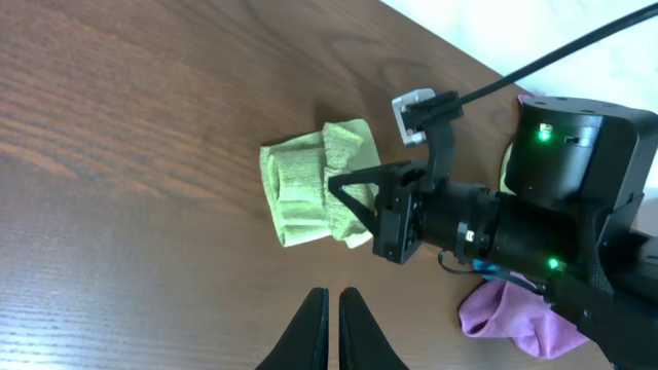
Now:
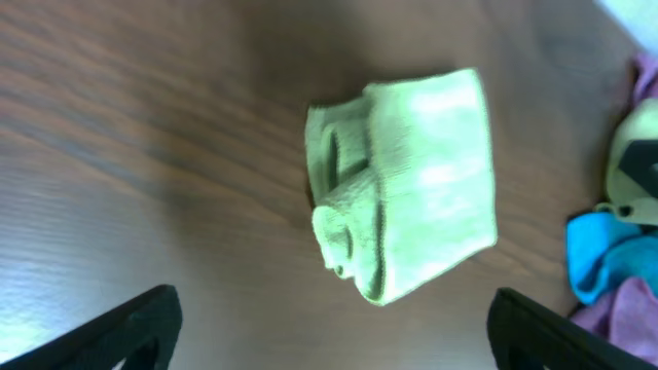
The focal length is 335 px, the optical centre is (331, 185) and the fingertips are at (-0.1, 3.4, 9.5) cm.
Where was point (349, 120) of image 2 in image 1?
[285, 152]
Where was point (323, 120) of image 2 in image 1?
[268, 153]
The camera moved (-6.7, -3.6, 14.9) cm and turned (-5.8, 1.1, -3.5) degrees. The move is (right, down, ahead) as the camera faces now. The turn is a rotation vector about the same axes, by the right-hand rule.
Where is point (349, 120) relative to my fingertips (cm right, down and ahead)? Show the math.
Match in image 1: (285, 152)
Lens distortion: small
Without the rotation = (285, 152) rotated by (5.8, -1.1, 3.5) degrees = (281, 114)
Shift in x = 281 - 349 = -68 px
Pixels from centre = 281 - 331 = -50 px
Depth = (focal length * move right - pixels from centre * move ahead) / shift = (335 * (-6.7) - (-50) * 14.9) / (-68) = (-2244.5 - (-745)) / (-68) = -1499.5 / (-68) = 22.1 cm
Right of the camera = (x - centre x) * depth / focal length = (349 - 331) * 22.1 / 335 = 1.2 cm
Down from the camera = (y - centre y) * depth / focal length = (120 - 185) * 22.1 / 335 = -4.3 cm
From the fingertips = (right, down, depth) - fingertips = (1.2, -4.3, 22.1) - (-0.1, 3.4, 9.5) = (1.3, -7.7, 12.6) cm
Between the fingers? no
